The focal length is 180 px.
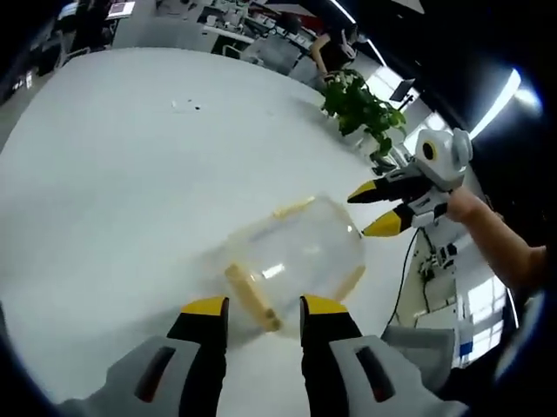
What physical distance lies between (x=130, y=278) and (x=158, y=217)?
77 mm

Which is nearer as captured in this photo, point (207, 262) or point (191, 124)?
point (207, 262)

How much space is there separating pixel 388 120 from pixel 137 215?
2.454 feet

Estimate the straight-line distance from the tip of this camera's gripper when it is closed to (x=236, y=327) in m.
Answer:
0.088

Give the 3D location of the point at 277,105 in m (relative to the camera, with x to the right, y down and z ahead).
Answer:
(0.011, -0.319, 0.494)

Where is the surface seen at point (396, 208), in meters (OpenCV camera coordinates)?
(0.153, -0.002, 0.192)

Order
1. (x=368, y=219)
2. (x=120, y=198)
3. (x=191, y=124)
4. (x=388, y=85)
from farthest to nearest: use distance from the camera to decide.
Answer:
1. (x=388, y=85)
2. (x=368, y=219)
3. (x=191, y=124)
4. (x=120, y=198)

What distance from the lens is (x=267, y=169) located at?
31.0cm

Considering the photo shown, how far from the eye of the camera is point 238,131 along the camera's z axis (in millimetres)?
330

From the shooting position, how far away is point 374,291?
0.296 meters

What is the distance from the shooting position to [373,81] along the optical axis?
3.447 m

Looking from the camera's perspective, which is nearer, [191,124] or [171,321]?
[171,321]

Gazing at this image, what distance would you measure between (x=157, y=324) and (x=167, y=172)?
18.4 centimetres

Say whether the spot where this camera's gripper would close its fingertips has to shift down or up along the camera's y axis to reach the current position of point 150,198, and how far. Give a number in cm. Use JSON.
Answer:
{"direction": "up", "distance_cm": 6.5}

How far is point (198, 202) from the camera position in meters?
0.215

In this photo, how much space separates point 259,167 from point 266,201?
2.73 inches

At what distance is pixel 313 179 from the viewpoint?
368mm

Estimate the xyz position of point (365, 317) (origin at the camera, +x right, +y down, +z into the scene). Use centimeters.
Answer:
(16.1, 18.6, 25.3)

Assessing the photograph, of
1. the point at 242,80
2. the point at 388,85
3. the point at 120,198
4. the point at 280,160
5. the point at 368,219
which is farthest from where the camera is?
the point at 388,85

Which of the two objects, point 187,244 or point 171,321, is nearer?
point 171,321

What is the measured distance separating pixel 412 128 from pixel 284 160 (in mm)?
5067

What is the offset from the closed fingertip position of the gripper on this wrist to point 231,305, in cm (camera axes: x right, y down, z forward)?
(-4.2, 4.9, 4.8)

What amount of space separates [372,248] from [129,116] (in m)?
0.555

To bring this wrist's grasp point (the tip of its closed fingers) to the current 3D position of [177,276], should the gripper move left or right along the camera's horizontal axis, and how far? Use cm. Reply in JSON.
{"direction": "left", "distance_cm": 9.5}

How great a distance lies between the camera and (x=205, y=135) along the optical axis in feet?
0.919

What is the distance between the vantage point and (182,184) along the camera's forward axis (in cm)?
21.5

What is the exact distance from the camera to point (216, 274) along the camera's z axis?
0.183 meters
